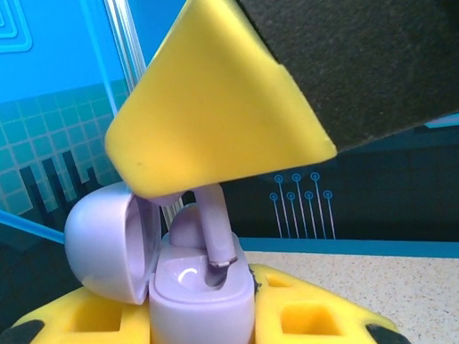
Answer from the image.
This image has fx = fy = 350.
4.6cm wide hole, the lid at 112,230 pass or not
yes

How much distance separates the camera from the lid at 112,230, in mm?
Around 59mm.

